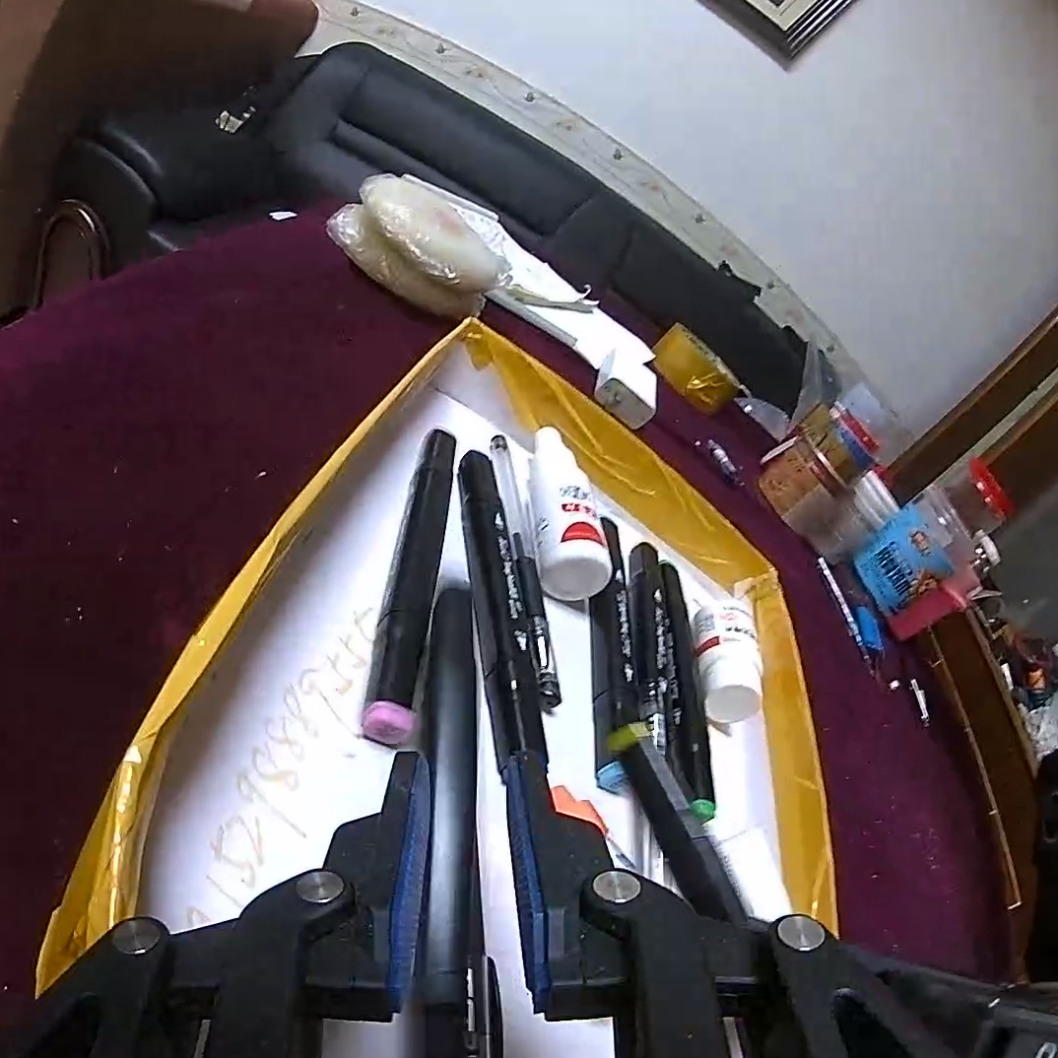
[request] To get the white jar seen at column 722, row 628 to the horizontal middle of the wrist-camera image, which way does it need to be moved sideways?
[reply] left
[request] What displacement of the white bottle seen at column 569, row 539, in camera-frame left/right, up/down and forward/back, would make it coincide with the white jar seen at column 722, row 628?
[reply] right by 8.2 cm / down by 3.6 cm / forward by 3.7 cm
